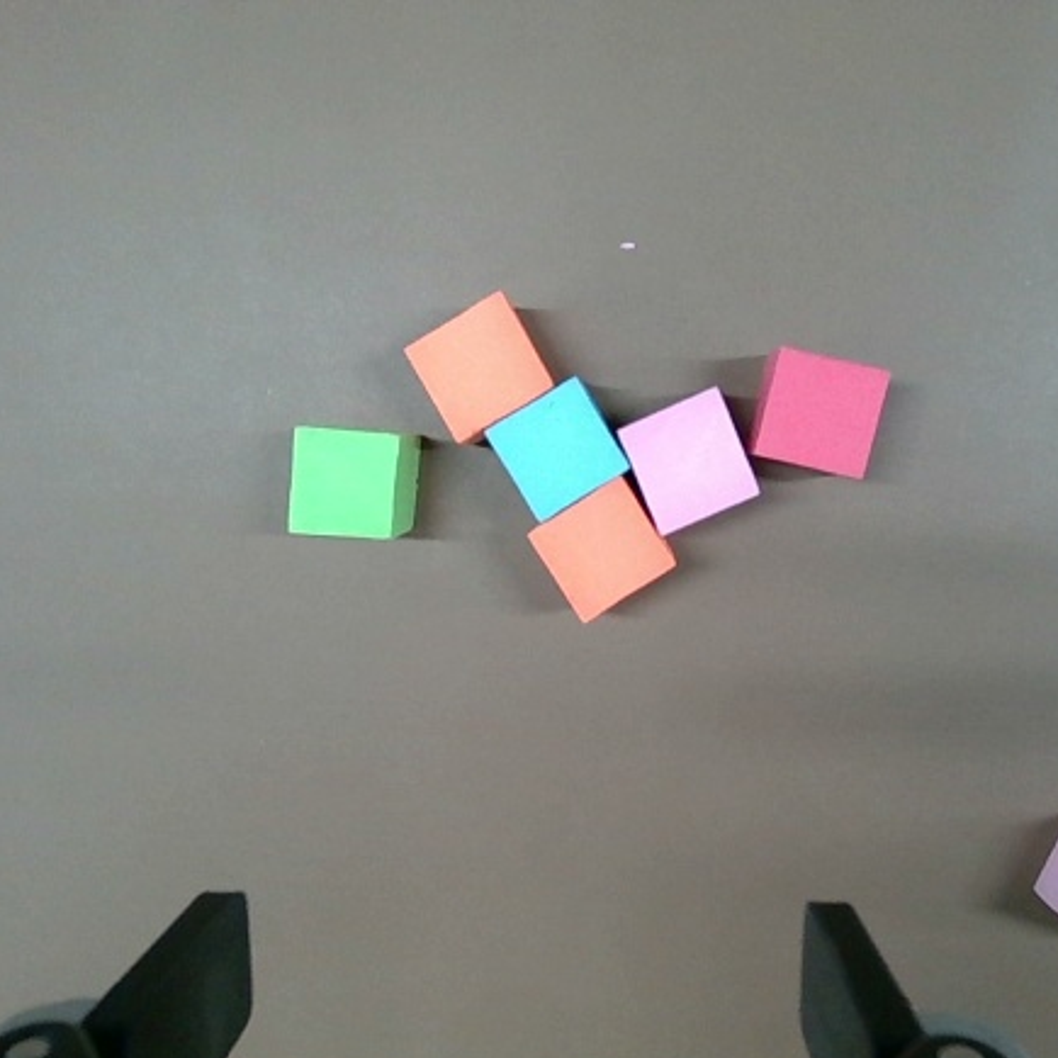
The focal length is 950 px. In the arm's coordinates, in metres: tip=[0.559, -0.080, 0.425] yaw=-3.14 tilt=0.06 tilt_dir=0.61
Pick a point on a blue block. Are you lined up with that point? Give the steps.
Blue block: at (560, 451)
Going straight down, the gripper lands at: (603, 610)
Gap right in the image ≈ -0.020 m
Gap up in the image ≈ 0.097 m
Image right, in the arm's axes = (cos(yaw), sin(yaw)) = (cos(-3.14), sin(-3.14)) = (-1.000, -0.002)
Image up, in the arm's axes = (-sin(yaw), cos(yaw)) = (0.002, -1.000)
Move = gap right × image right + gap up × image up = -0.020 × (-1.000, -0.002) + 0.097 × (0.002, -1.000) = (0.020, -0.097) m
New position = tip + move = (0.559, -0.080) + (0.020, -0.097) = (0.579, -0.177) m
Distance to move = √(0.020² + (-0.097)²) = 0.099 m
Lined up (within 0.02 m)? 0.099 ≥ 0.02, so no
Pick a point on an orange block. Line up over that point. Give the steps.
Orange block: at (477, 366)
Going straight down, the gripper lands at: (603, 610)
Gap right in the image ≈ -0.065 m
Gap up in the image ≈ 0.144 m
Image right, in the arm's axes = (cos(yaw), sin(yaw)) = (cos(-3.14), sin(-3.14)) = (-1.000, -0.002)
Image up, in the arm's axes = (-sin(yaw), cos(yaw)) = (0.002, -1.000)
Move = gap right × image right + gap up × image up = -0.065 × (-1.000, -0.002) + 0.144 × (0.002, -1.000) = (0.065, -0.144) m
New position = tip + move = (0.559, -0.080) + (0.065, -0.144) = (0.624, -0.224) m
Distance to move = √(0.065² + (-0.144)²) = 0.158 m
Lined up before moving (within 0.02 m)? 0.158 ≥ 0.02, so no
